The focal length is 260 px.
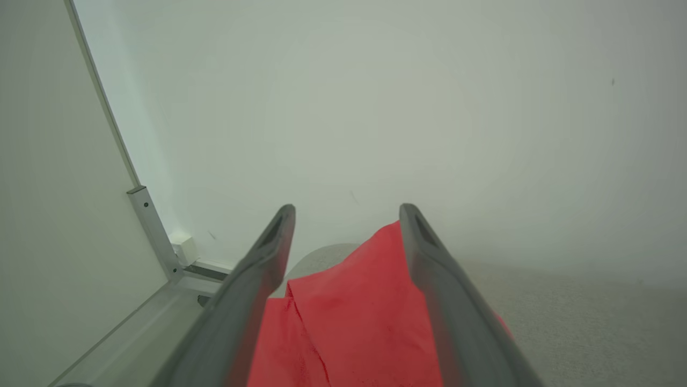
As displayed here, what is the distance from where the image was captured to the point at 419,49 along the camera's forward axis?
431 millimetres

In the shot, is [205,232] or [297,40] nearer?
[297,40]

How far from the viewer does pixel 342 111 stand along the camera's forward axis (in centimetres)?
51.1

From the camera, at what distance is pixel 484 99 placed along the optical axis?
424mm

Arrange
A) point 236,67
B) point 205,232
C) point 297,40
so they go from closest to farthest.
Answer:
point 297,40 < point 236,67 < point 205,232

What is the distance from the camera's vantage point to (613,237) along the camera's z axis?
1.402 feet

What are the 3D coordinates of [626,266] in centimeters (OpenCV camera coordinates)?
(49.8, 10.6, 43.5)

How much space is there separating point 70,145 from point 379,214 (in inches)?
26.68

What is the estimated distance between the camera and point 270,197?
0.642 metres

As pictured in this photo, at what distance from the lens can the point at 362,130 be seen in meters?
0.511

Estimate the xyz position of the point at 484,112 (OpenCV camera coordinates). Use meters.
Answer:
(0.234, -0.158, 0.431)

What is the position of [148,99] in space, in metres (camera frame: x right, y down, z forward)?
(-0.511, -0.280, 0.657)

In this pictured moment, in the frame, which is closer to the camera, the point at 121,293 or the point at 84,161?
the point at 84,161

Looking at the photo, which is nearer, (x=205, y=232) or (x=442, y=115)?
(x=442, y=115)

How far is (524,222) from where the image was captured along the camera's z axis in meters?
0.470

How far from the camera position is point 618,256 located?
435 millimetres

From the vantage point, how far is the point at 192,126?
64.5cm

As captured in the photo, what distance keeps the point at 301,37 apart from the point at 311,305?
0.484m

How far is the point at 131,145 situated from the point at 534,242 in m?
1.003

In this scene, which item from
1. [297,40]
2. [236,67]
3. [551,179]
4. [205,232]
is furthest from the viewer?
[205,232]

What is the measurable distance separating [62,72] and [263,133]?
0.418m

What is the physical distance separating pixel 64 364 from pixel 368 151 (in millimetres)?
814

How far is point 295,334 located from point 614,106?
53.5cm
